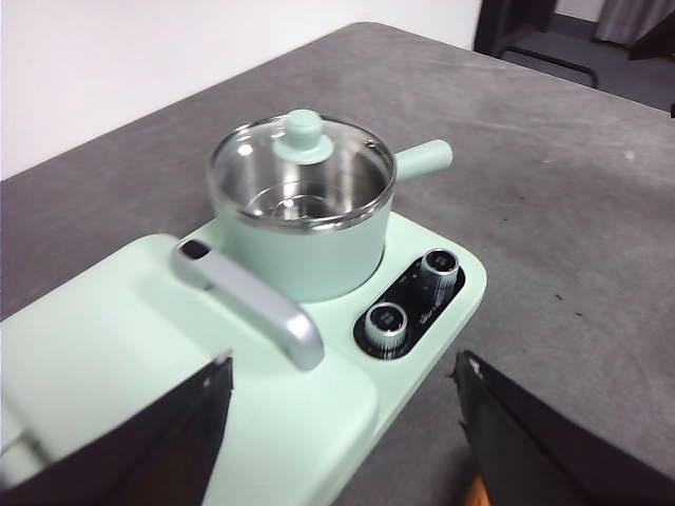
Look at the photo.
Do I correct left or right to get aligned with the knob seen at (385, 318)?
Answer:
Right.
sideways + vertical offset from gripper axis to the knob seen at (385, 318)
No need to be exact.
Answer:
Right 3 cm, down 11 cm.
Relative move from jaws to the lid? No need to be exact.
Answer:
Left 5 cm, up 1 cm, forward 28 cm.
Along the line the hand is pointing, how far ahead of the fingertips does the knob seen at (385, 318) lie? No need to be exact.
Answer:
Approx. 23 cm.
